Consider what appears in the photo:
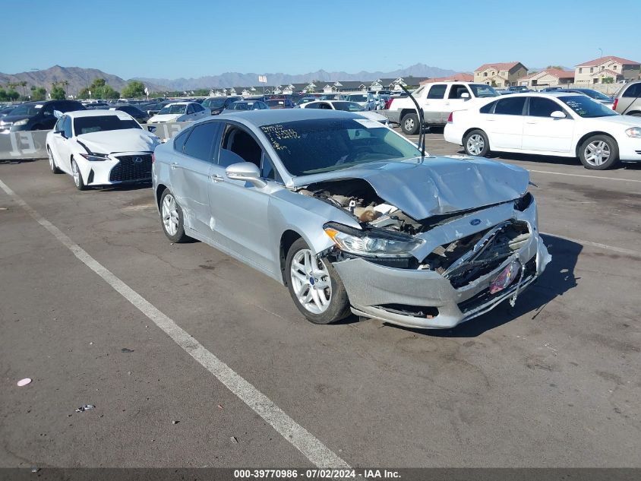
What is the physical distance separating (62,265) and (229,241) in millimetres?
2372

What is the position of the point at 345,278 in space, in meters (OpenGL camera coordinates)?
(0.19, -0.29, -4.26)

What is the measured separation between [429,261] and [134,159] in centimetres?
918

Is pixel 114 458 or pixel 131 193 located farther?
pixel 131 193

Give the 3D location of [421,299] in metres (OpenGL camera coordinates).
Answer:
(0.72, -0.42, -4.03)

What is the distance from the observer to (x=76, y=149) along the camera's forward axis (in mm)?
12066

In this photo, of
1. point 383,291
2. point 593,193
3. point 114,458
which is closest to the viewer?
point 114,458

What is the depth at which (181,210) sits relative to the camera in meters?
6.93

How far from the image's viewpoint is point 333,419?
3.41 m

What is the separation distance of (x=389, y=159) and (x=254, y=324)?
6.87 feet

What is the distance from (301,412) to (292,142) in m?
2.83

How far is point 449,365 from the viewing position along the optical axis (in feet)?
13.1

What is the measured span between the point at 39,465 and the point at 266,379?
1.45 meters

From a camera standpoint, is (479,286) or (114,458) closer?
(114,458)

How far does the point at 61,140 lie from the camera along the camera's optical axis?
1328cm

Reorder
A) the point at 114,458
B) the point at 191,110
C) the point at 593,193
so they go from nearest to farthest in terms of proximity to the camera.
the point at 114,458, the point at 593,193, the point at 191,110

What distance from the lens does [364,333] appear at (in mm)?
4527

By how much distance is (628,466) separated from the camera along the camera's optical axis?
2897mm

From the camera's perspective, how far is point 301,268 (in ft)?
15.4

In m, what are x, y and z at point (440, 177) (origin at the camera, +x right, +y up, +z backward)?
(0.99, 0.52, -4.67)

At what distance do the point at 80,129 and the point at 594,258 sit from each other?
10.9 meters

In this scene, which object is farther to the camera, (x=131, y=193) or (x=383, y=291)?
(x=131, y=193)

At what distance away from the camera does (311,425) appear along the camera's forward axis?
11.0ft
